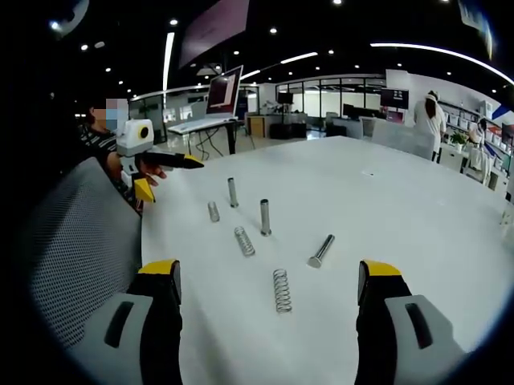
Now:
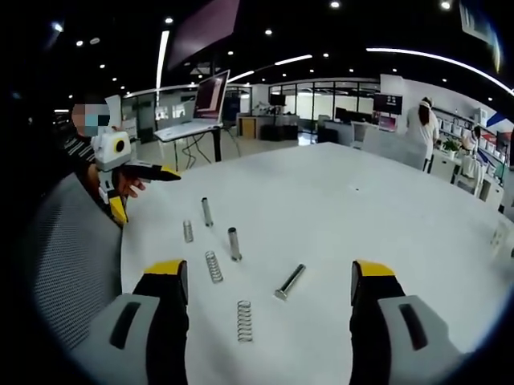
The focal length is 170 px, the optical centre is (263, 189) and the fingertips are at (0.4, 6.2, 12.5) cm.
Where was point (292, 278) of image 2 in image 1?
[324, 246]
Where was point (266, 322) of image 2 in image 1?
[301, 290]
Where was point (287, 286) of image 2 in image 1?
[321, 254]
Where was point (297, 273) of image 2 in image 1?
[328, 241]
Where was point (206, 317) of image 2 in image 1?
[239, 290]
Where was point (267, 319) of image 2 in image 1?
[302, 287]
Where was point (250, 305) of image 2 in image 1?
[286, 273]
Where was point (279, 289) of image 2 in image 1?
[314, 256]
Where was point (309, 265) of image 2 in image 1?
[336, 235]
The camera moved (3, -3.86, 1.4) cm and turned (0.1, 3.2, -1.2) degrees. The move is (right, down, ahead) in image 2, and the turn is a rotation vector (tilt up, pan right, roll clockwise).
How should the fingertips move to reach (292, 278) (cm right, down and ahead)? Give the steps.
Match in image 1: (324, 246)
Lens distortion: too large to triangulate
Depth by eye ≈ 20.4 cm
Right of the camera ≈ 3.9 cm
Down from the camera ≈ 12.1 cm
From the fingertips = (right, down, depth) - fingertips = (3.9, 12.1, 20.4) - (0.4, 6.2, 12.5) = (3.5, 5.9, 7.9) cm
Between the fingers? no
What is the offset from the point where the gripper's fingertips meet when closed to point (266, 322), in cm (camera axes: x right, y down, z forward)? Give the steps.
Match in image 1: (301, 290)
Lens distortion: too large to triangulate
Depth by eye ≈ 15.1 cm
Right of the camera ≈ 0.3 cm
Down from the camera ≈ 15.3 cm
From the fingertips = (right, down, depth) - fingertips = (0.3, 15.3, 15.1) - (0.4, 6.2, 12.5) = (-0.1, 9.1, 2.6) cm
Between the fingers? no
